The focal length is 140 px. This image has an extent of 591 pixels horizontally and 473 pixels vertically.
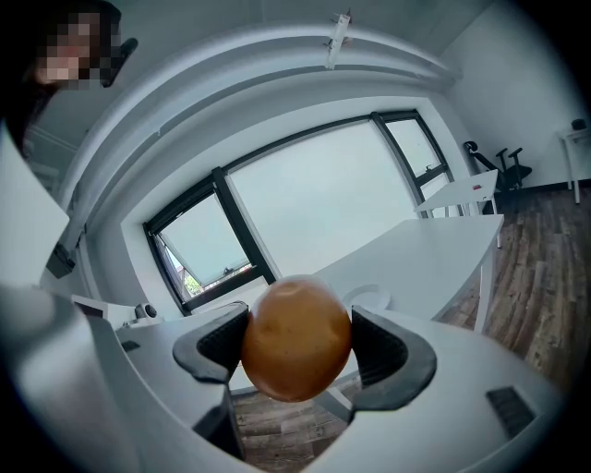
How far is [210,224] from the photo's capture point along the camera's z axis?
3.213ft

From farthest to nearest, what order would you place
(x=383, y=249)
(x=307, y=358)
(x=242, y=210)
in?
(x=242, y=210)
(x=383, y=249)
(x=307, y=358)

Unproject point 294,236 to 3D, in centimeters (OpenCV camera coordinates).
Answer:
(-1.5, 0.2, 106.2)

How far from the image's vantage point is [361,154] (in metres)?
1.104

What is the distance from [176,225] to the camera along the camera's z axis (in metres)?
0.948

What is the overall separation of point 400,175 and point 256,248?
152.5 centimetres

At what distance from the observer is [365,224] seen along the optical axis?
1.131m

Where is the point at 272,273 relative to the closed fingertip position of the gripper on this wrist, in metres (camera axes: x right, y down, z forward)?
(-0.165, 0.229, 0.896)

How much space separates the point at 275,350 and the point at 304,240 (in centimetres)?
100.7

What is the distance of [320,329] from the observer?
7.4 cm

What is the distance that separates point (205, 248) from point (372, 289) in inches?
44.34

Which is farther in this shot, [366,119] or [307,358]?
[366,119]

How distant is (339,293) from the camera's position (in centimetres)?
45.4

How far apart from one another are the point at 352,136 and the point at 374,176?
43.7cm

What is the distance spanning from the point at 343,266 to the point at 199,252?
1056 mm

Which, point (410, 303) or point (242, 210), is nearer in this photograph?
point (410, 303)

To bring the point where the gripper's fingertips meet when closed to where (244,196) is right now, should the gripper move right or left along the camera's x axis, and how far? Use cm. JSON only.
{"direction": "left", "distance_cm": 38.9}

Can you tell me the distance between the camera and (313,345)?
6.9 centimetres

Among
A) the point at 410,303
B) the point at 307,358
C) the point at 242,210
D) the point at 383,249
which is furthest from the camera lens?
the point at 242,210

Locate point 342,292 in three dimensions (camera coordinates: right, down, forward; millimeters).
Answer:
(159, 196, 450)

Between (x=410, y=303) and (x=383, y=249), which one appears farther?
(x=383, y=249)

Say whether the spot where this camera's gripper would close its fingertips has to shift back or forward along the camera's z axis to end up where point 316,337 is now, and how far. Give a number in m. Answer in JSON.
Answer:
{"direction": "back", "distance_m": 0.036}

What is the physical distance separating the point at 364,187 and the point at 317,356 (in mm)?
1305

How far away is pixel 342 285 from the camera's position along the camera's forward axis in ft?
1.619

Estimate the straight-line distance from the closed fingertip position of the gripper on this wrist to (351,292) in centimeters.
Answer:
38.6

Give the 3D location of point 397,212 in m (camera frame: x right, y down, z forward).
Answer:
(0.976, -0.230, 1.159)

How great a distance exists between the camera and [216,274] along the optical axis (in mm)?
1008
